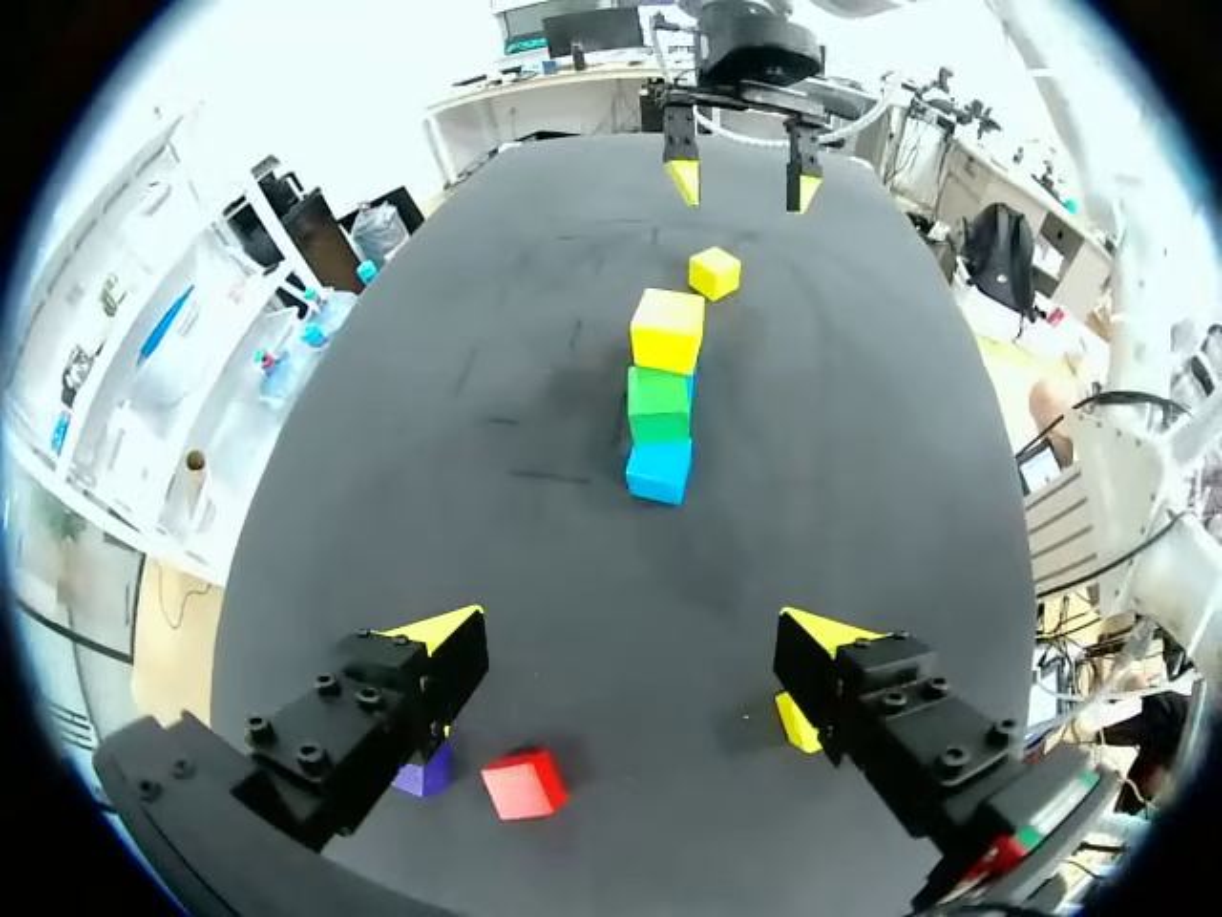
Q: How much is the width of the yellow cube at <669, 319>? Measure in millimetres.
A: 33 mm
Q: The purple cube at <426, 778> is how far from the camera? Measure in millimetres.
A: 144 mm
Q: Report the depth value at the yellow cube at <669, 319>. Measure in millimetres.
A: 179 mm
